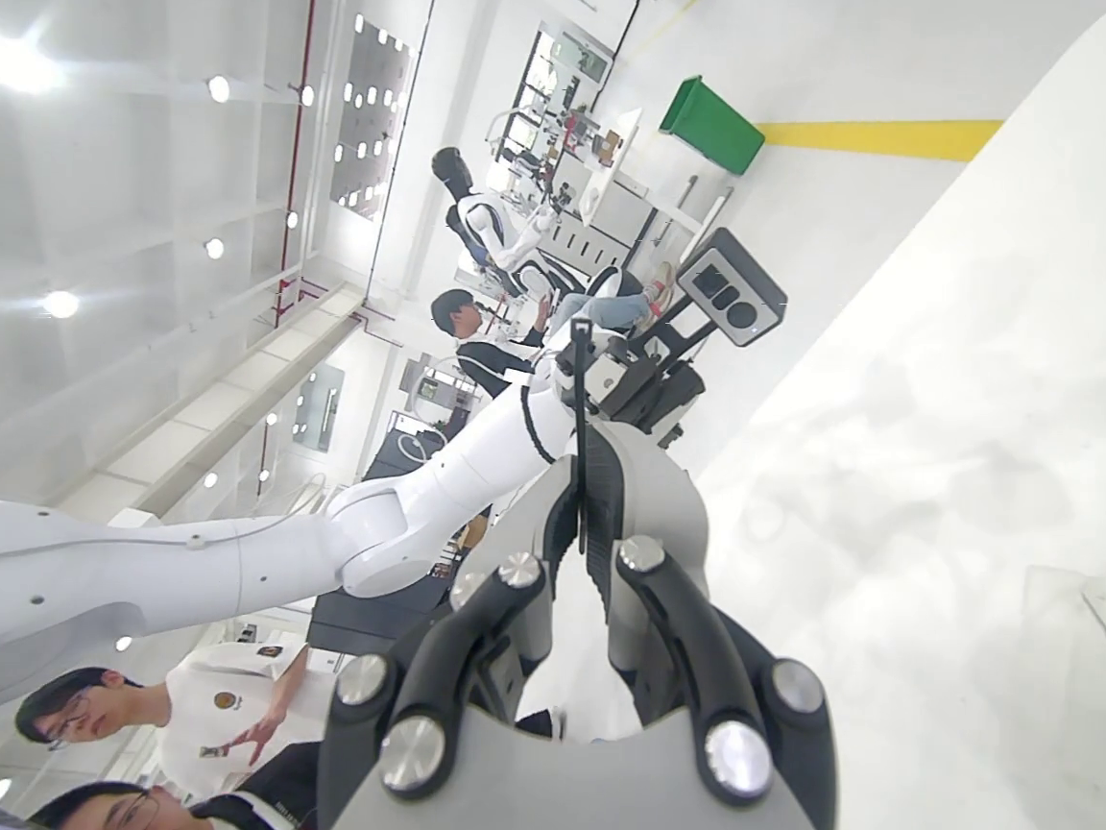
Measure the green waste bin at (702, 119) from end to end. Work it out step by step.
True size ≈ 48.7 cm
Opposite edges: (673, 99), (758, 150)
Apparent size = sqrt((758 - 673)^2 + (150 - 99)^2) = 99 px
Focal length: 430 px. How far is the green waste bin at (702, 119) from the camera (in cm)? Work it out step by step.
Distance = focal length * true size / apparent size = 430 * 48.7 / 99 = 211.5 cm
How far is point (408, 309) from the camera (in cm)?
646.1
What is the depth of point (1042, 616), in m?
0.218
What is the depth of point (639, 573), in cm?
8.0
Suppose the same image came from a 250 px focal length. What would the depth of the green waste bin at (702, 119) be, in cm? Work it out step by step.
Distance = focal length * true size / apparent size = 250 * 48.7 / 99 = 123.0 cm
